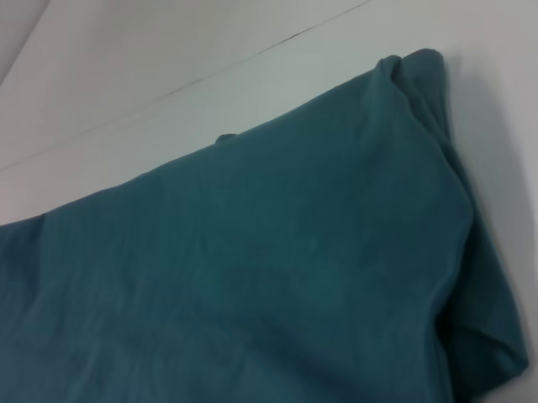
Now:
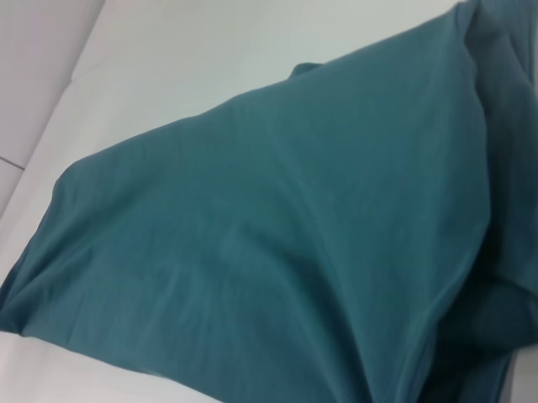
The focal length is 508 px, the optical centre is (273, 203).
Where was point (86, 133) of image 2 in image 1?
out of view
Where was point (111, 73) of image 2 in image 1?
out of view
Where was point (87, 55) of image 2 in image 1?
out of view
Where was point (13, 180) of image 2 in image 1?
out of view
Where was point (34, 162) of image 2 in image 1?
out of view
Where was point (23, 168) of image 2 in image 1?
out of view
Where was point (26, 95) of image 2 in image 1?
out of view
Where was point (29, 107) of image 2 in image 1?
out of view
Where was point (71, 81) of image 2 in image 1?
out of view
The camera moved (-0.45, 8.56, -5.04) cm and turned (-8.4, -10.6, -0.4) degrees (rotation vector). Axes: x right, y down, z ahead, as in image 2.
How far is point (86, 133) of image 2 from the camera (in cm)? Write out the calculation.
In image 1: out of view, so can't triangulate
Depth by eye: about 73.8 cm
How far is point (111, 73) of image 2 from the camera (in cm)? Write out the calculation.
In image 1: out of view, so can't triangulate
Depth by eye: about 77.5 cm
